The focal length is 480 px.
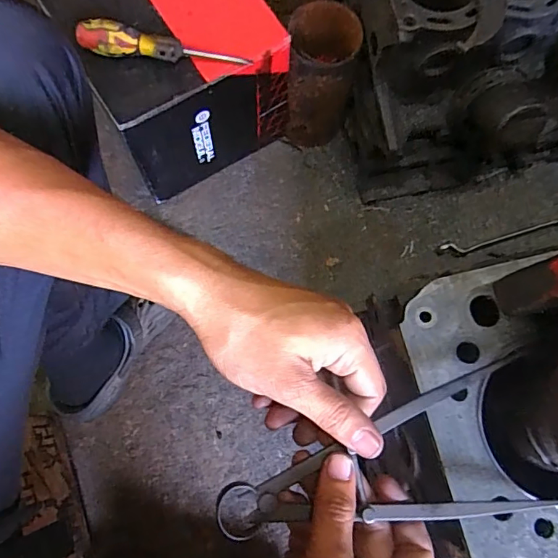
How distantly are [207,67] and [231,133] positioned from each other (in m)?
0.121

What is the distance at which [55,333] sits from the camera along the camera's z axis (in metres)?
0.507

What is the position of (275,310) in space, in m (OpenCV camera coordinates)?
(-0.002, 0.017, 0.246)

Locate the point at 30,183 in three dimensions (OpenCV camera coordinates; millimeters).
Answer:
(-131, -50, 252)

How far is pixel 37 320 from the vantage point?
0.381 metres

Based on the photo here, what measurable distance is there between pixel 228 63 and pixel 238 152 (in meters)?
0.183

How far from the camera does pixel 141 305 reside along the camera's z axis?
63.5cm

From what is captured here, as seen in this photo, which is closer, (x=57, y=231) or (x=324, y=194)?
(x=57, y=231)

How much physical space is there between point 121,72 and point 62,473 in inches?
19.89

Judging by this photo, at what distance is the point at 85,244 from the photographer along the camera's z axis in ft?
0.826

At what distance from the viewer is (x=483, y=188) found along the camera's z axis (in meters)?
0.773

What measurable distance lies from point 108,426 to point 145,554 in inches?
6.76

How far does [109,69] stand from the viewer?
1.902 ft

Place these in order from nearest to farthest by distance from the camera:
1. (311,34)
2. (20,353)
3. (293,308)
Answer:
(293,308) → (20,353) → (311,34)

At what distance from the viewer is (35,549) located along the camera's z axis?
36.8 cm

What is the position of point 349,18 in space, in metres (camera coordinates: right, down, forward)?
(0.087, -0.326, 0.619)

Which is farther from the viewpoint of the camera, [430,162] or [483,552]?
[430,162]

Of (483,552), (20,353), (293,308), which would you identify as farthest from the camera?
(20,353)

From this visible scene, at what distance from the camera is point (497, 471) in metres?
0.297

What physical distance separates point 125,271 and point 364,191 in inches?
21.65

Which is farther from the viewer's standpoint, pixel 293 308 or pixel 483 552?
pixel 483 552

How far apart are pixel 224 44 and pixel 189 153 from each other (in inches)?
5.94

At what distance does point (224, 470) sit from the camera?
647 millimetres
